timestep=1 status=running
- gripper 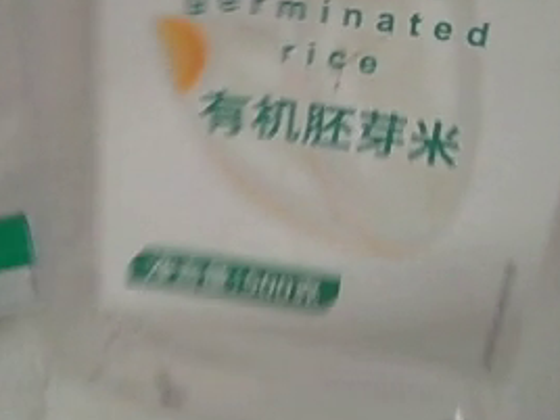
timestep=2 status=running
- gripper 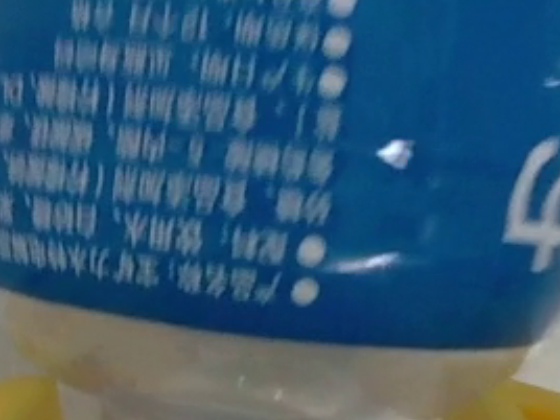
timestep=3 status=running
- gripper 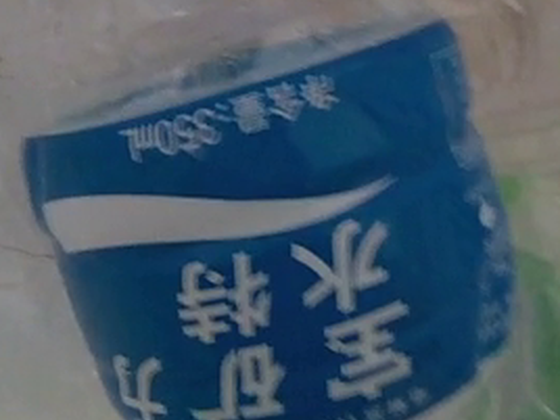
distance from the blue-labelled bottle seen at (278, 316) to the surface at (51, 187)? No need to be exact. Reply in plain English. Estimated: 35 mm.
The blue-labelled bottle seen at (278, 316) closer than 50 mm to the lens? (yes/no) No.
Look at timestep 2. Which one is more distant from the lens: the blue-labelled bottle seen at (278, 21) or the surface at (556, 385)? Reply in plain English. The surface at (556, 385).
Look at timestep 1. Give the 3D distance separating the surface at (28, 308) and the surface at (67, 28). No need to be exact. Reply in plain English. Looks like 165 mm.
